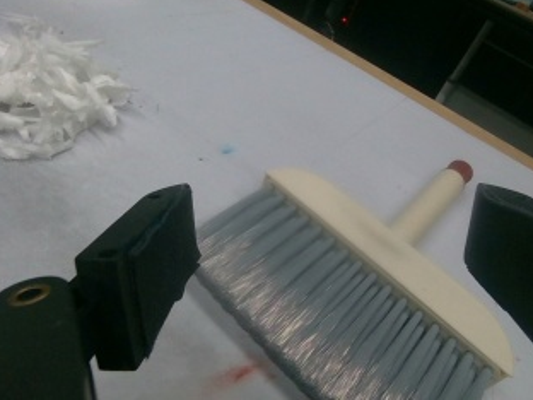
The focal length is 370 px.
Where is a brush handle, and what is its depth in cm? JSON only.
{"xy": [441, 190], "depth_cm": 28.3}
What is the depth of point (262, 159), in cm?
26.3
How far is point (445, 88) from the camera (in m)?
1.596
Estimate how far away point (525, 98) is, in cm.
144.9
